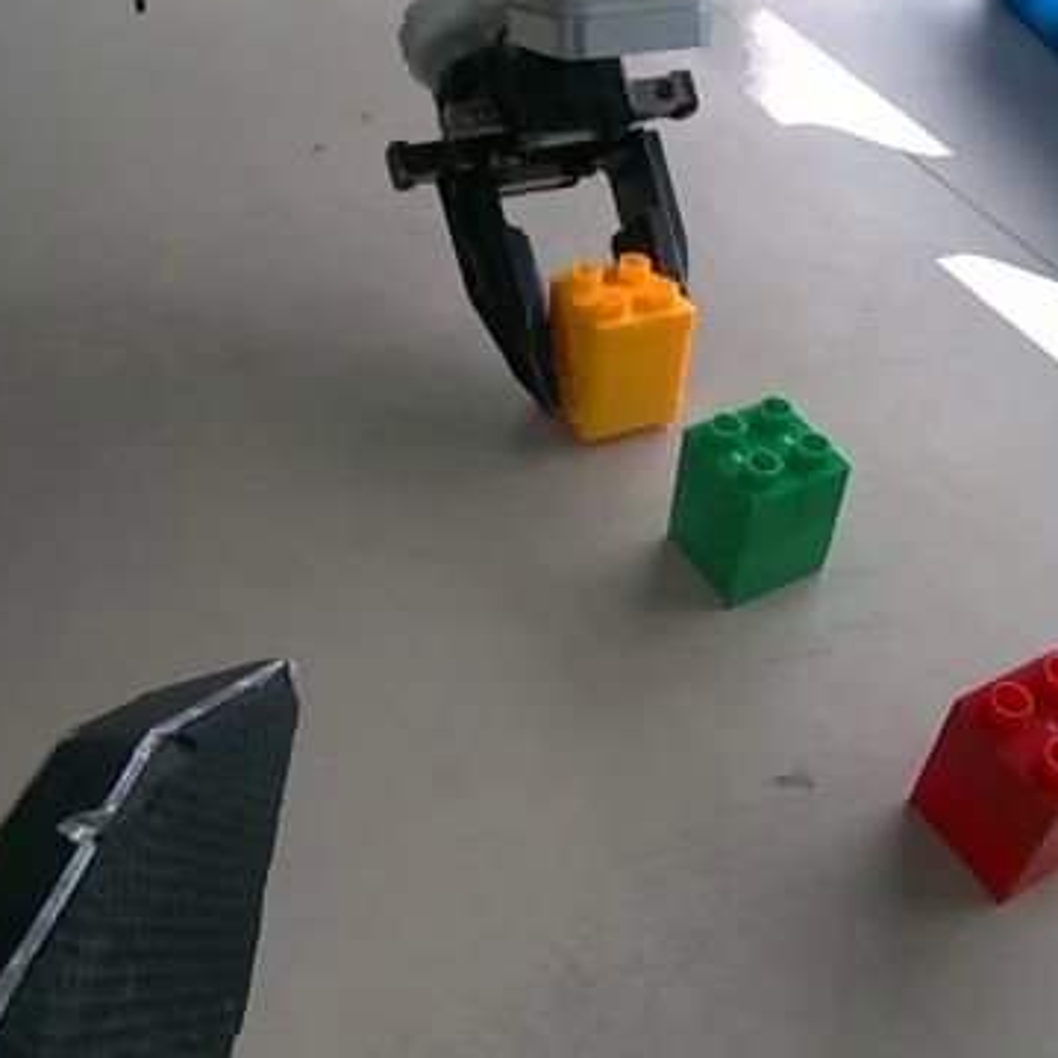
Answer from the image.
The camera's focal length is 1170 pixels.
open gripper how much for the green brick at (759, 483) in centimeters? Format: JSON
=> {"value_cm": 4.9}
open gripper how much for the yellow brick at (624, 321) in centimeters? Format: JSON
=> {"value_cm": 3.5}
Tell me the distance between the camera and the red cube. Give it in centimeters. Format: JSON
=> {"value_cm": 21.9}
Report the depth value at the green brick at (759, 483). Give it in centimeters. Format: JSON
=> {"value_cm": 26.4}
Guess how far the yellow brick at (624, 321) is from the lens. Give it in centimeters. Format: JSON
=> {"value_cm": 29.7}
